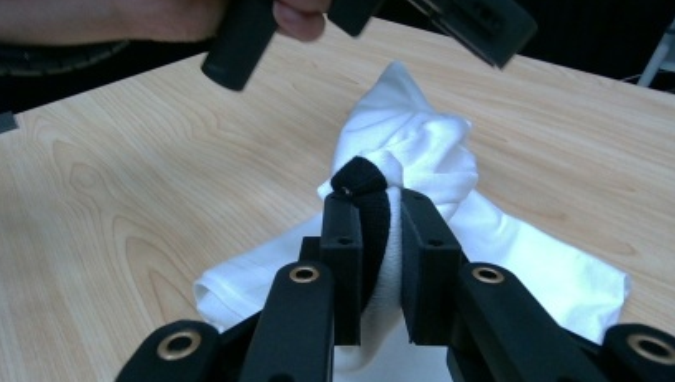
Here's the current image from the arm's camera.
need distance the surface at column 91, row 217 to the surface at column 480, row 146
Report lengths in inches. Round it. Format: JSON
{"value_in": 12}
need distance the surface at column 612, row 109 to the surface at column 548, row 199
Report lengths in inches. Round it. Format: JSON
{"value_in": 7}
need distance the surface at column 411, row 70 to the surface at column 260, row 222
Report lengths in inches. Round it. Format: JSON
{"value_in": 11}
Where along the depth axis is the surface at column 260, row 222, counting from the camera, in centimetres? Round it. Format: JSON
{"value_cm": 25}
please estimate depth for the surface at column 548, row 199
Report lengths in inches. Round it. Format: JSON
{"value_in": 10}
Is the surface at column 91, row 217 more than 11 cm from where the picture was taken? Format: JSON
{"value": true}
